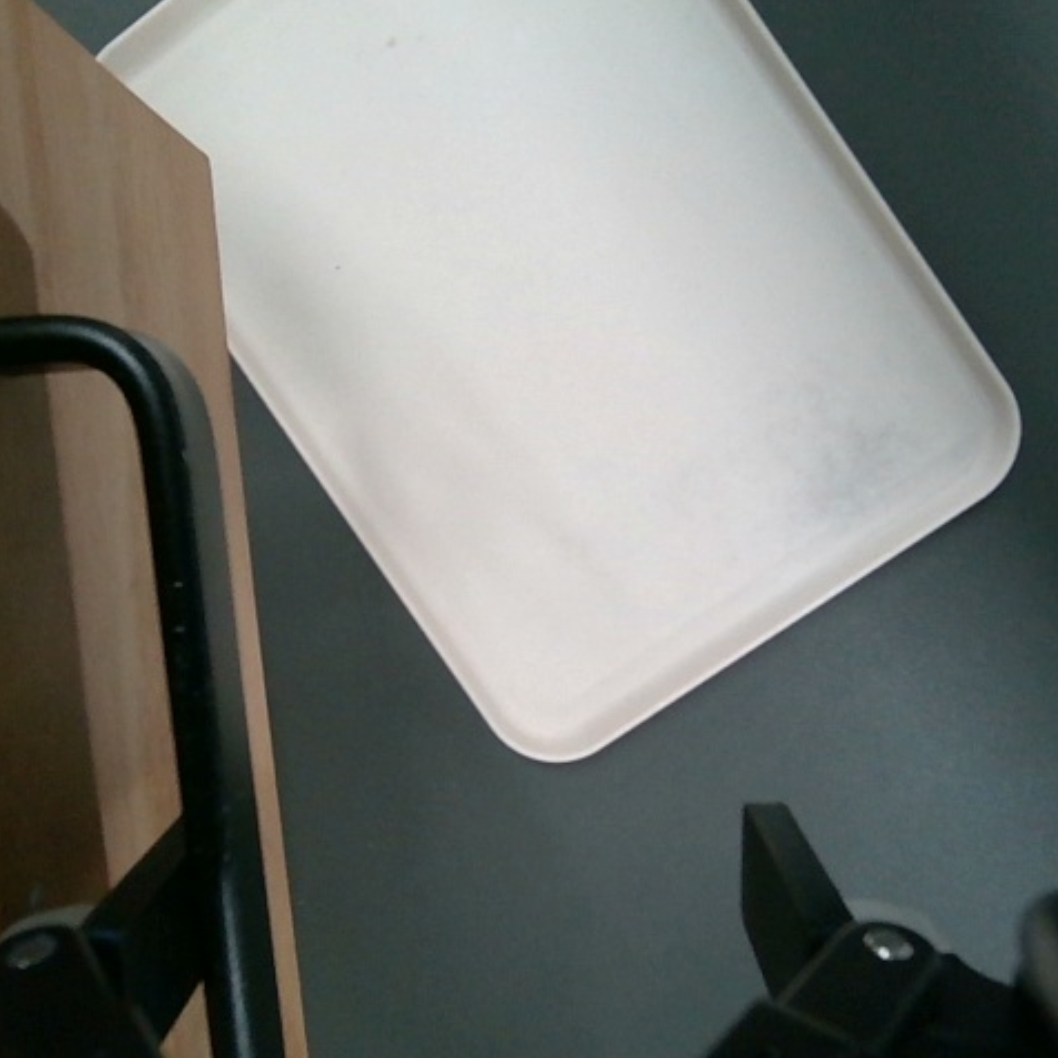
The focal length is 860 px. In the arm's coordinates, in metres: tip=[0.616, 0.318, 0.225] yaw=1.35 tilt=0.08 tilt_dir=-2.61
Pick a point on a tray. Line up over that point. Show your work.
Tray: pixel (585, 314)
Where the gripper would land: (546, 606)
Offset right in the picture ≈ 0.020 m
Offset up in the picture ≈ 0.131 m
Picture right, in the arm's axes = (cos(yaw), sin(yaw)) = (cos(1.35), sin(1.35)) = (0.219, 0.976)
Picture up, in the arm's axes = (-sin(yaw), cos(yaw)) = (-0.976, 0.219)
Move = offset right × picture right + offset up × picture up = 0.020 × (0.219, 0.976) + 0.131 × (-0.976, 0.219) = (-0.123, 0.048) m
Target = tip + move = (0.616, 0.318) + (-0.123, 0.048) = (0.493, 0.366) m
Distance to move = √((-0.123)² + 0.048²) = 0.132 m
Lined up before moving (within 0.02 m)? 0.132 ≥ 0.02, so no
